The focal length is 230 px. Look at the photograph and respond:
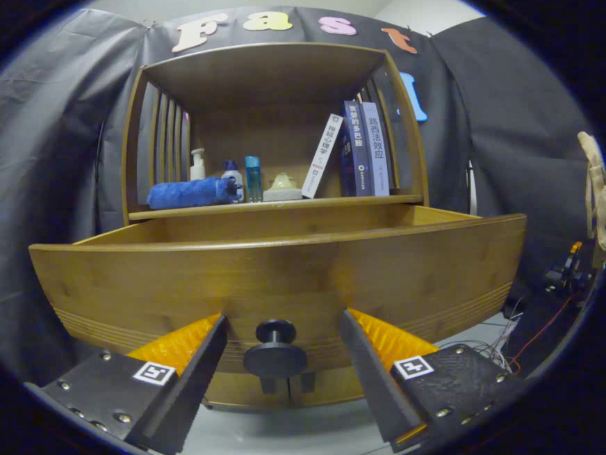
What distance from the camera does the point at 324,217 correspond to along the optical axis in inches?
17.31

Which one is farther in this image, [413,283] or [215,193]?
[215,193]

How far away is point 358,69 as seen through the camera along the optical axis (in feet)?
1.38

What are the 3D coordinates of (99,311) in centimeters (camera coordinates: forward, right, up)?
(13.1, -18.4, -9.0)

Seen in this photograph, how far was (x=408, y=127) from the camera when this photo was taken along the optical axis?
367 millimetres

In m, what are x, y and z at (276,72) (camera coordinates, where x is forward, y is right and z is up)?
(0.429, -0.052, 0.436)

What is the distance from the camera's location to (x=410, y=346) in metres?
0.09

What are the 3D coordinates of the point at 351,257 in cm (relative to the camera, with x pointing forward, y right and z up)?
(14.4, 3.2, -2.2)

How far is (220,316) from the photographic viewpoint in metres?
0.14

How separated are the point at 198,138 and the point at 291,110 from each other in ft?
1.07

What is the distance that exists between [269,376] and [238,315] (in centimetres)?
5.4

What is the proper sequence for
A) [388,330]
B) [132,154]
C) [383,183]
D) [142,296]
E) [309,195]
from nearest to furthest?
[388,330] → [142,296] → [132,154] → [383,183] → [309,195]

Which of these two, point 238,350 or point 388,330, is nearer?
point 388,330

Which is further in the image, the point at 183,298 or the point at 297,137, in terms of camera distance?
the point at 297,137

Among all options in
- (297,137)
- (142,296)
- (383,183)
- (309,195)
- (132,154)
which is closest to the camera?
(142,296)

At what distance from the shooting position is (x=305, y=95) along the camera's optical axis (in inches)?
23.28

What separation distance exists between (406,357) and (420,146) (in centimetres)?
40.8

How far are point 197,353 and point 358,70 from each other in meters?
0.65

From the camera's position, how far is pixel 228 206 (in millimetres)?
343

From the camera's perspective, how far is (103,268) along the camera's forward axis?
12.5cm

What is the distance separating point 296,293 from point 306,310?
0.02m

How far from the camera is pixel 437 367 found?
61 millimetres

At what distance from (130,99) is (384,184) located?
1.894 feet
